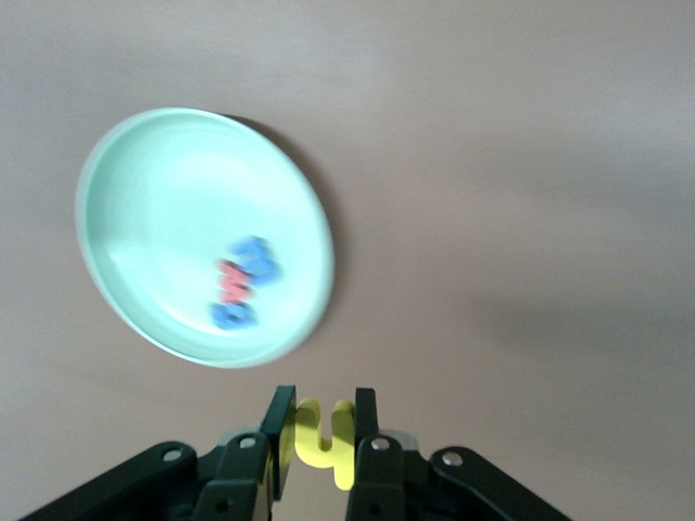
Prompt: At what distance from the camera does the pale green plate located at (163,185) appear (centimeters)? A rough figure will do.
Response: About 32 cm from the camera.

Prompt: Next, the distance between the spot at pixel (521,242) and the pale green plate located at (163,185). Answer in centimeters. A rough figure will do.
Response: Straight line: 27 cm.

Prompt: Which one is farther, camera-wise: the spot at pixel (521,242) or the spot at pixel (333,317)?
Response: The spot at pixel (333,317) is deeper.

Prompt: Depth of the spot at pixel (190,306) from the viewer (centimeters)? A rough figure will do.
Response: Roughly 36 cm.

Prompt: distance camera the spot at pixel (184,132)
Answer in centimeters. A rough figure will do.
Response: Roughly 30 cm.

